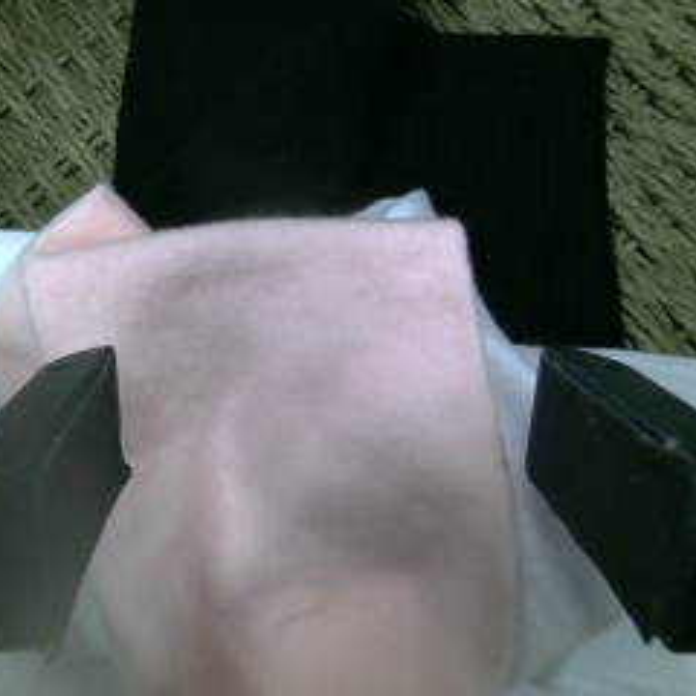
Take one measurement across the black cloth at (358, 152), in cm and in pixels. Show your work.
Actual span ≈ 12.2 cm
Endpoints: (123, 109), (605, 198)
Span in the image = √((605 − 123)² + (198 − 109)²) = 490 px
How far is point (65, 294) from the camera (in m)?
0.12
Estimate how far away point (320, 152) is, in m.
0.14
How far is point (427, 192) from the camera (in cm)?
14.5
